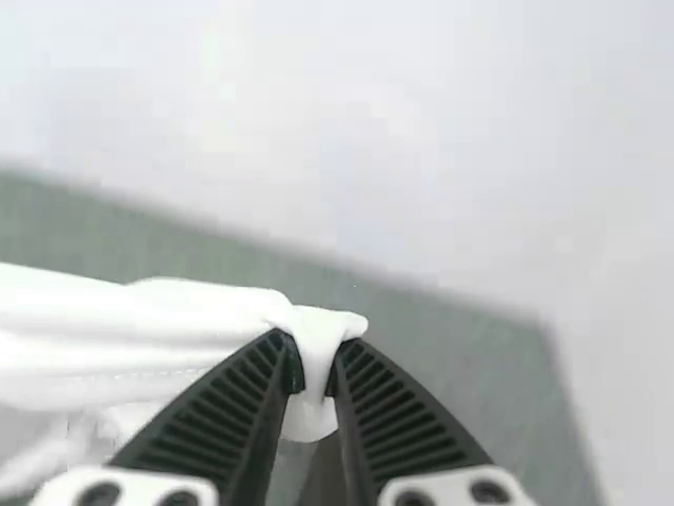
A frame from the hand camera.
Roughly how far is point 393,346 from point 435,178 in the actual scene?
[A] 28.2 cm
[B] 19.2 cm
B
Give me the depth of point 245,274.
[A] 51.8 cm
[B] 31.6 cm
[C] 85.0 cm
A
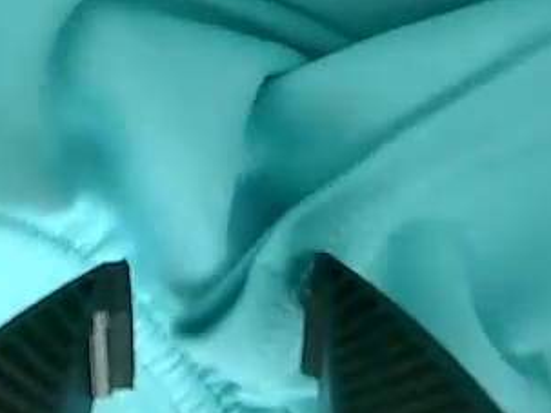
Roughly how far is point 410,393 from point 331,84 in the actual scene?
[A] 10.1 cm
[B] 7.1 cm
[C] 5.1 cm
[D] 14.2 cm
C
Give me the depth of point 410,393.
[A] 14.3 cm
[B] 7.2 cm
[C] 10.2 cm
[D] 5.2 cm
C
